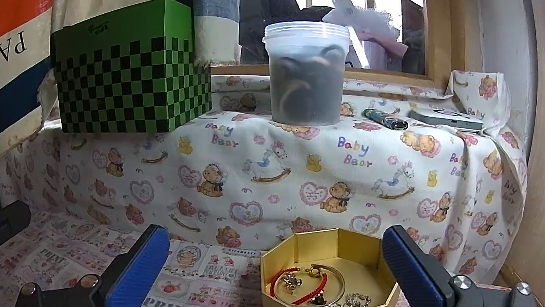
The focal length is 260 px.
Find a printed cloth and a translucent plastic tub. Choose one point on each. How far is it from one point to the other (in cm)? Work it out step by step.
Printed cloth: at (233, 179), depth ~ 26.0 cm
Translucent plastic tub: at (307, 53), depth ~ 23.3 cm
Gap across the image ~ 14.4 cm
Depth gap = 26.0 - 23.3 = 2.7 cm
Distance = sqrt(gap across the image**2 + depth gap**2) = sqrt(14.4**2 + 2.7**2) = 14.7 cm
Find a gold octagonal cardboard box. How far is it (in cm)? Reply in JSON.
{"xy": [353, 254], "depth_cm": 24.8}
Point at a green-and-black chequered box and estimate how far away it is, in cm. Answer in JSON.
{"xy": [127, 73], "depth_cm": 21.4}
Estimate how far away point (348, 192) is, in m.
0.253
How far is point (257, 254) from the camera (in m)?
0.270
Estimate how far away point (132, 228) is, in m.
0.296
